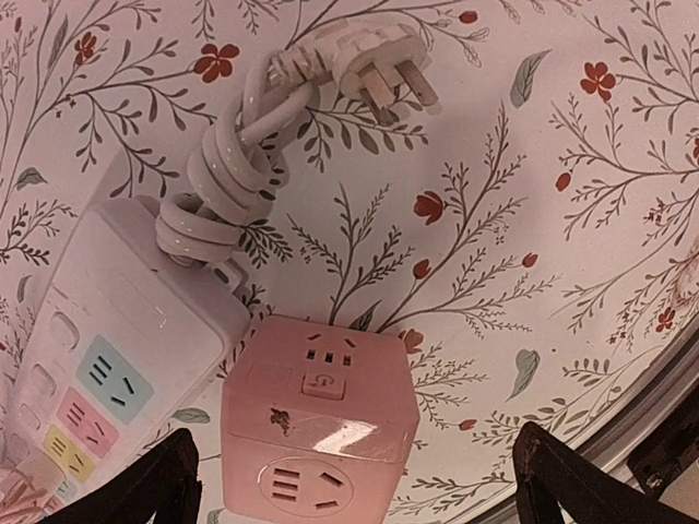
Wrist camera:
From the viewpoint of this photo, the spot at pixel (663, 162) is 131 millimetres away.
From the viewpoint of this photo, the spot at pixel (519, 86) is 128 millimetres away.
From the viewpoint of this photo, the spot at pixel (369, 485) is 104 millimetres away.
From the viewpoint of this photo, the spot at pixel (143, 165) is 140 millimetres away.
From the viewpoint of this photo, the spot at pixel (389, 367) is 125 millimetres away.
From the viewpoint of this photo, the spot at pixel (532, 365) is 157 millimetres away.
